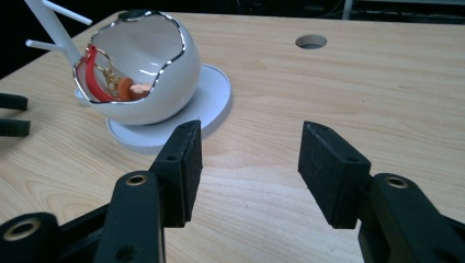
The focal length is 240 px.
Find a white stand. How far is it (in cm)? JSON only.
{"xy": [211, 101], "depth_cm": 30.1}
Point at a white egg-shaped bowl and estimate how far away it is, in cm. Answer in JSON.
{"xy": [167, 90], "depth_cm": 23.6}
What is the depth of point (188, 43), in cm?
24.7
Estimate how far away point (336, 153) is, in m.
0.077
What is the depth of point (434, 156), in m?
0.218
